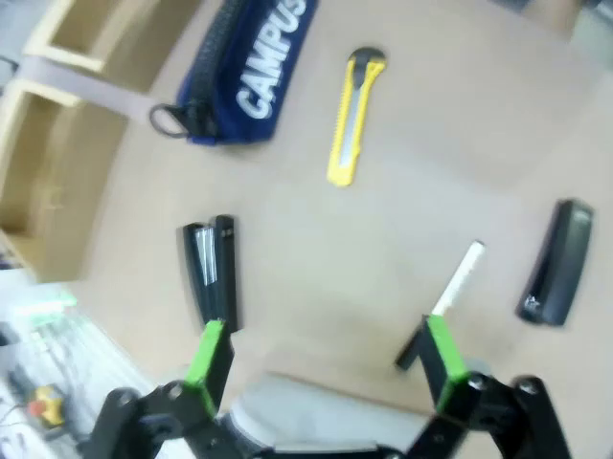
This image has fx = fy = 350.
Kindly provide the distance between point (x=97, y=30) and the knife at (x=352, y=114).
Looks like 45.3 centimeters.

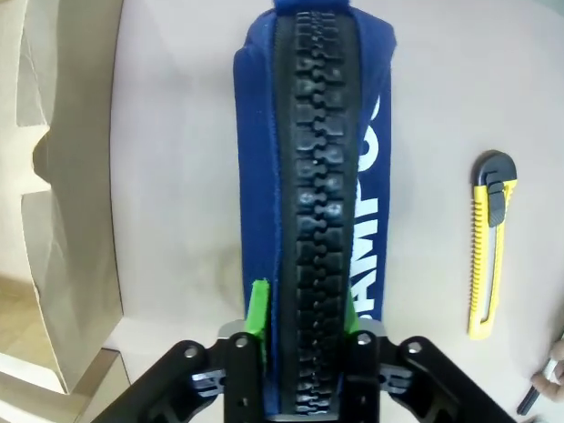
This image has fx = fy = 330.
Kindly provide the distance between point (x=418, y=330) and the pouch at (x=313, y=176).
Looks like 17.6 centimeters.

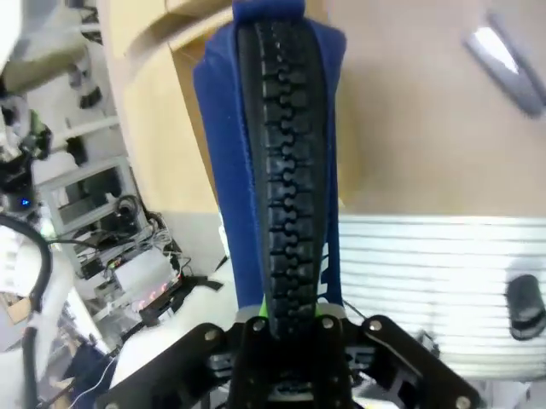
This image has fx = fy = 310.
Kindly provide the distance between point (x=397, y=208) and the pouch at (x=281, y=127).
Looks like 33.0 centimeters.

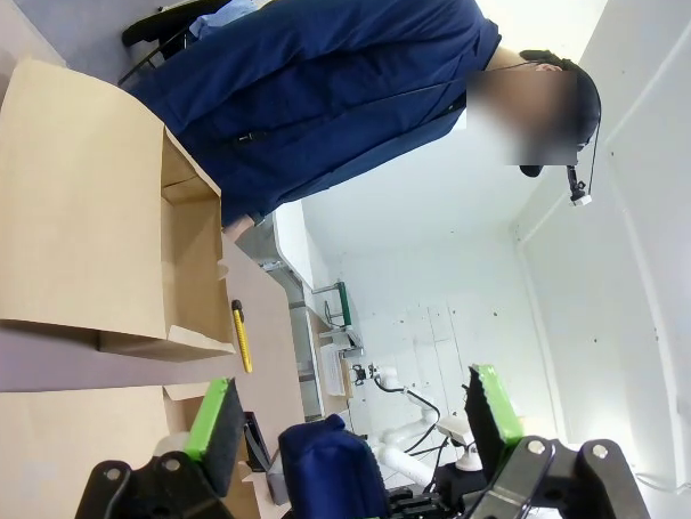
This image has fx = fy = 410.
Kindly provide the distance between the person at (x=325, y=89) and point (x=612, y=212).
Looks like 228.0 centimeters.

